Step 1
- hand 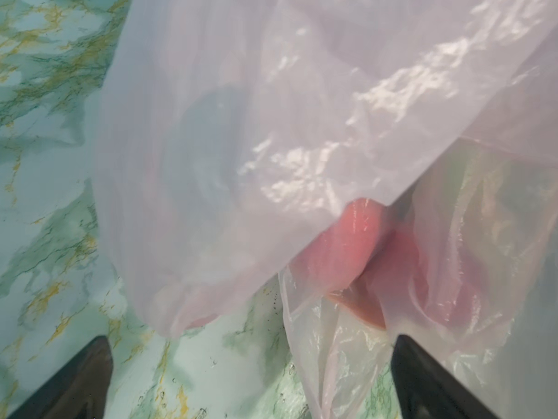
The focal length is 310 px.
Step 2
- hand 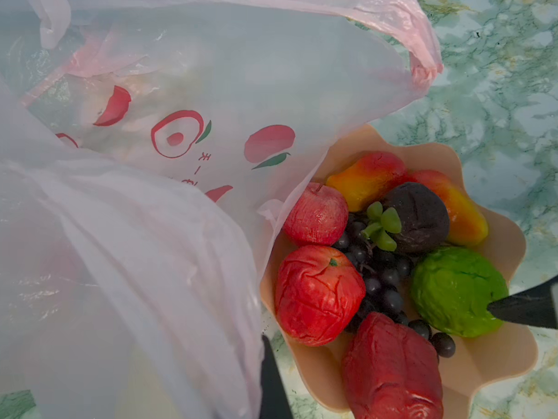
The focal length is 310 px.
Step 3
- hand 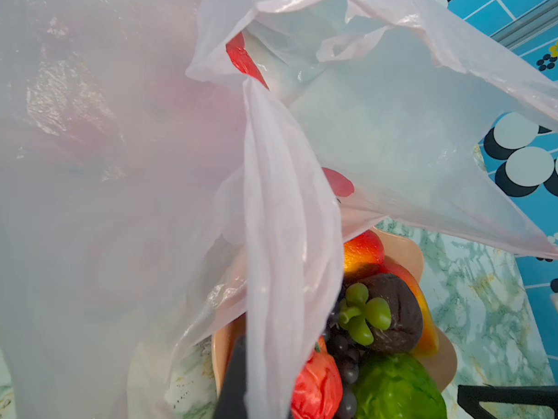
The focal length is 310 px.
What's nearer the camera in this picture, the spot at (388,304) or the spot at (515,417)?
The nearer one is the spot at (388,304).
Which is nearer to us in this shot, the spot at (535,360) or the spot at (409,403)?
Closer: the spot at (409,403)
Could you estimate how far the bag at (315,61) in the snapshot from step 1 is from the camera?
The bag at (315,61) in the snapshot from step 1 sits about 58 mm away.
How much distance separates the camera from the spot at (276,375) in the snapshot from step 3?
Approximately 77 mm.
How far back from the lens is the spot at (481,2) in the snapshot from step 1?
60 mm, roughly.
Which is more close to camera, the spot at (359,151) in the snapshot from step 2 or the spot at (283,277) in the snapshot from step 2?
The spot at (283,277) in the snapshot from step 2 is nearer.
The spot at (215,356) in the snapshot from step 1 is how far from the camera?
242 mm from the camera.
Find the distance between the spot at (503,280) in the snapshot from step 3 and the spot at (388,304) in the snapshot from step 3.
Somewhere around 457 mm.
